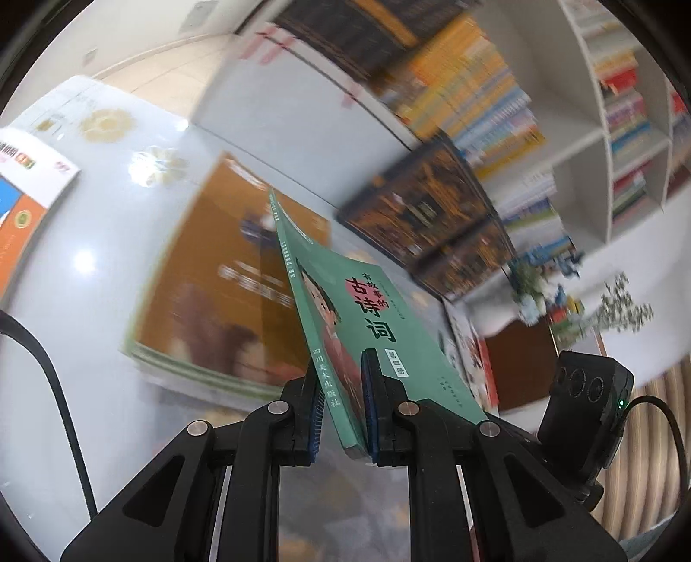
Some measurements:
**Estimate depth: point (406,422). (in mm) Number only.**
71

**How far off is point (280,424) from whoever took this picture in mm? Number only.**
71

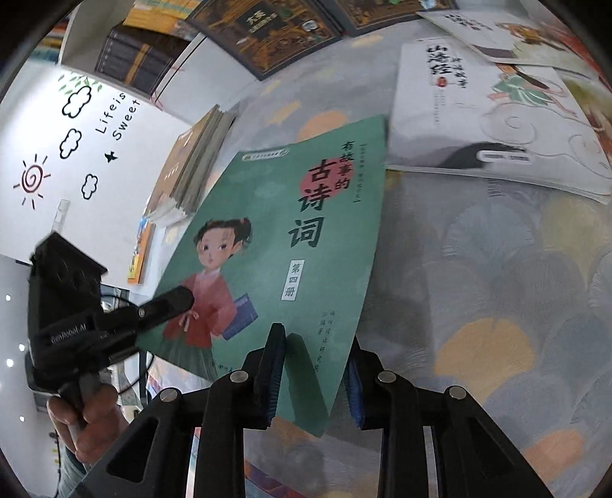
**Estimate depth: point (165,334). (in mm) Number only.**
151

**How far off is point (338,190) from whoever took this picture in mm? Number only.**
158

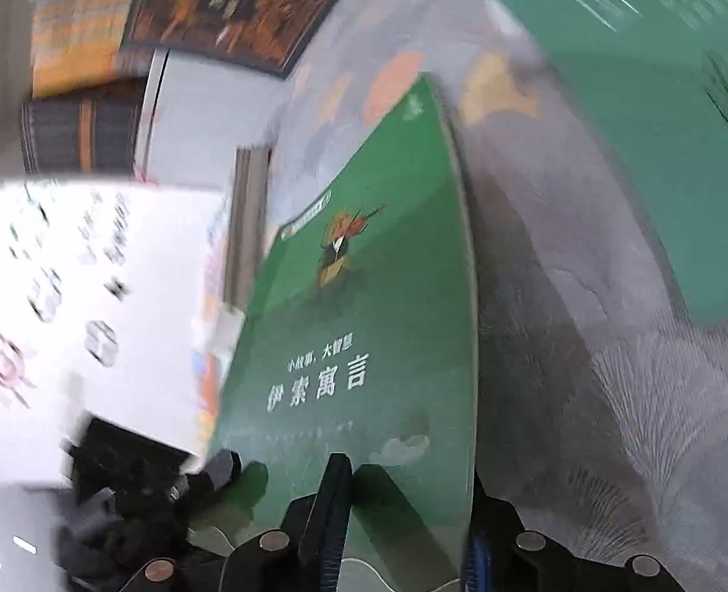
**Estimate depth: point (371,261). (in mm) Number only.**
169

**How far off is point (489,49) from whoever took this picture in mm? Number only.**
142

